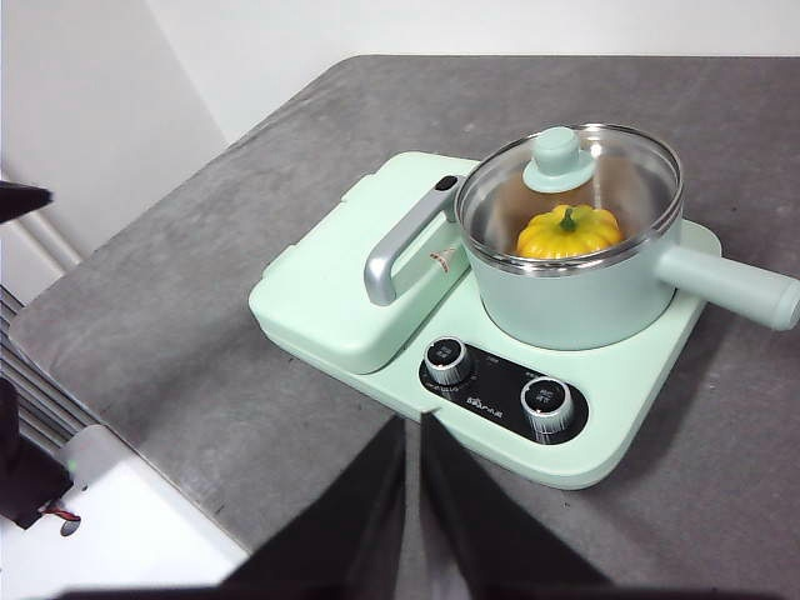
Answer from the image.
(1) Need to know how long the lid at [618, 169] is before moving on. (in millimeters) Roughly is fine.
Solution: 151
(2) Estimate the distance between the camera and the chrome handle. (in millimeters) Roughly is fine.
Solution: 453
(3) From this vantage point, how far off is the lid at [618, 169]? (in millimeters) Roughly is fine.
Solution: 425
